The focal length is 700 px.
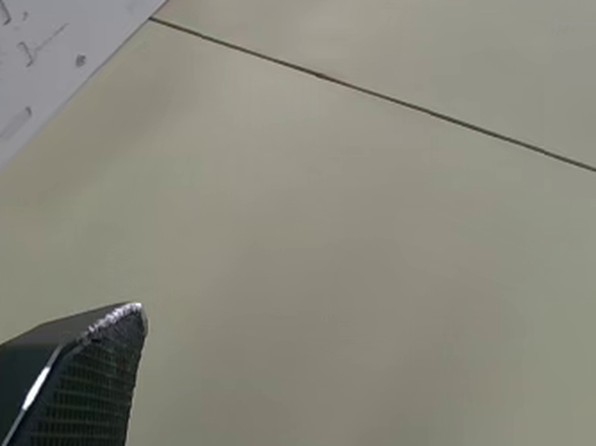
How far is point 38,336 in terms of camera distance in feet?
0.26

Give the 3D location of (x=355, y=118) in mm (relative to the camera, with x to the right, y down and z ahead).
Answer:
(25, -45, 307)

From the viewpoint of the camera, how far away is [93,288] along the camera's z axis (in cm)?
26.5

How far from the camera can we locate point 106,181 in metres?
0.30

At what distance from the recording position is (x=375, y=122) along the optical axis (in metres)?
0.31

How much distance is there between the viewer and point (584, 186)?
0.28 meters

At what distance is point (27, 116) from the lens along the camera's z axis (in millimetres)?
313

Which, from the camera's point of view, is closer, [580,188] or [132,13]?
[580,188]

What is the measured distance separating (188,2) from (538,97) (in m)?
0.18

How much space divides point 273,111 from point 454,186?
8.8 centimetres

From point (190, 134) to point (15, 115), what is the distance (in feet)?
0.25

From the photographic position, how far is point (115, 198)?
0.958 ft

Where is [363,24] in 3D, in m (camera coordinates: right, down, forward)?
(0.031, -0.095, 0.343)

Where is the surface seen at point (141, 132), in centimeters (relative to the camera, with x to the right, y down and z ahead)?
(-6.9, -4.0, 31.4)

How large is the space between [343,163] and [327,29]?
0.279 ft

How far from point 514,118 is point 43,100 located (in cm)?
20.7

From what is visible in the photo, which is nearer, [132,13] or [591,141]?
[591,141]

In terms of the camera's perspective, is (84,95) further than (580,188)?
Yes

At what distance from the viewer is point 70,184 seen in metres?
0.30

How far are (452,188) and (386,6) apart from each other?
0.382 ft

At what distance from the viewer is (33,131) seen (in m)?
0.32
